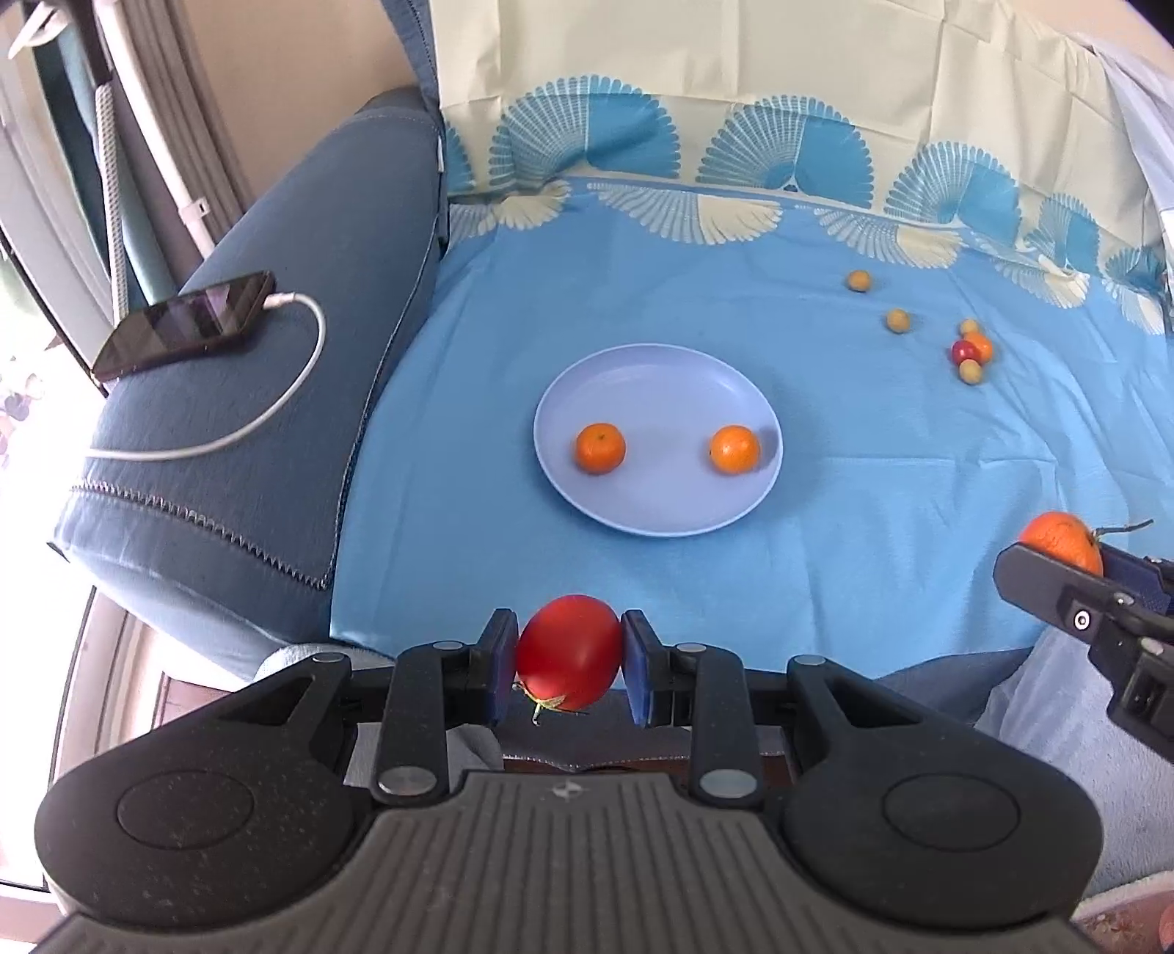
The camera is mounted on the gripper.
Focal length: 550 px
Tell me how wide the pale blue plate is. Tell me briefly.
Somewhere near 19.8 cm.
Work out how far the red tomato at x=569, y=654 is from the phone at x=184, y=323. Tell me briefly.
Somewhere around 36.7 cm.
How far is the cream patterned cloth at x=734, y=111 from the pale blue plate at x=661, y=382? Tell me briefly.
~44.3 cm
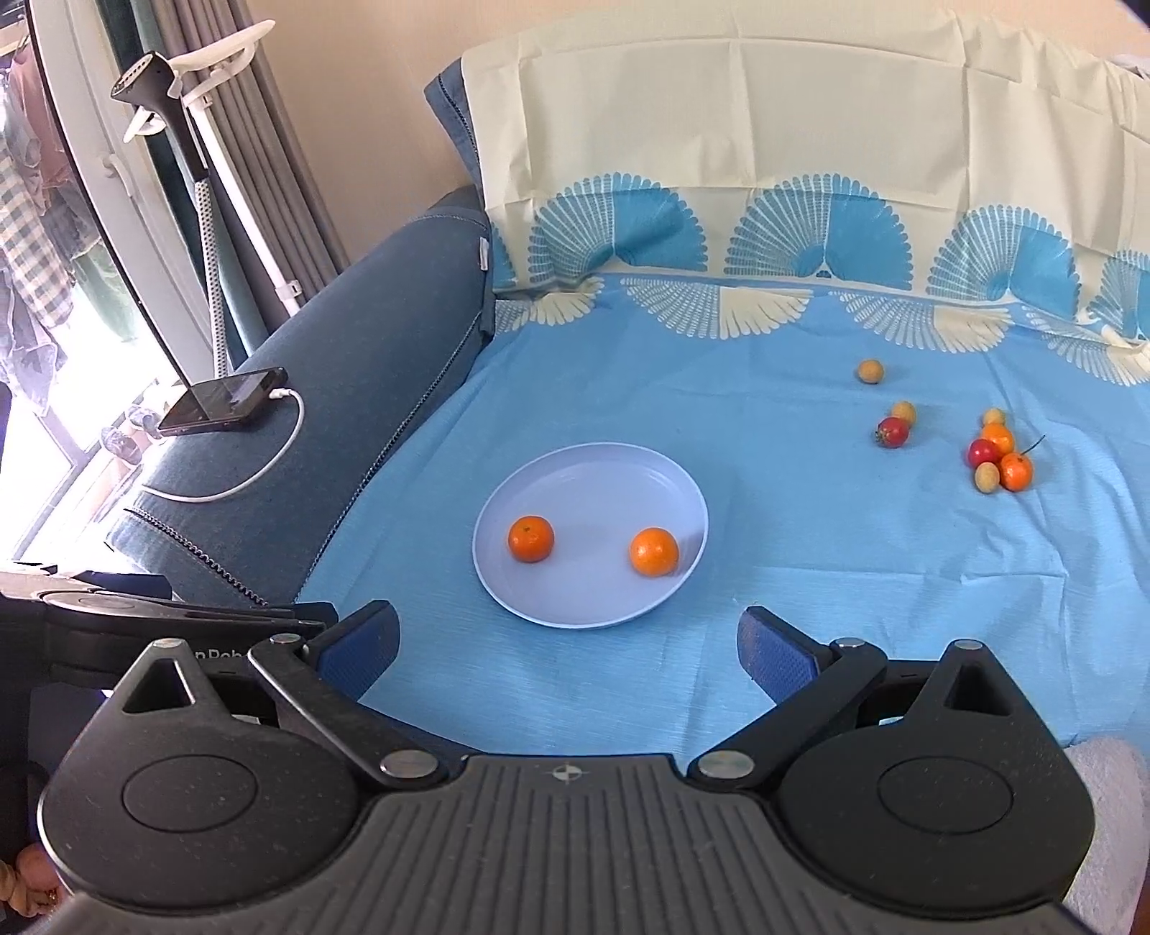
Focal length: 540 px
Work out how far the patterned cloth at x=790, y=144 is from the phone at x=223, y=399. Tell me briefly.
Somewhere around 72.8 cm.
